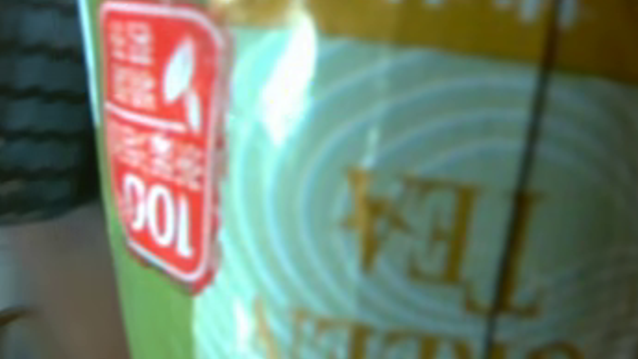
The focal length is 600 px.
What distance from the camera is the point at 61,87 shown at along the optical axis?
0.513 meters

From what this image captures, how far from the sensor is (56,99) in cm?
51.5

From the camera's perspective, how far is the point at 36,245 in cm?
73.6

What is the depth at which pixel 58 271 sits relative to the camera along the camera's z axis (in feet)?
2.244

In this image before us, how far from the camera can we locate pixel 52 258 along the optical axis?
698mm

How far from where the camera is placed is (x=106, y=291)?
1.976ft

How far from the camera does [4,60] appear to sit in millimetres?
471
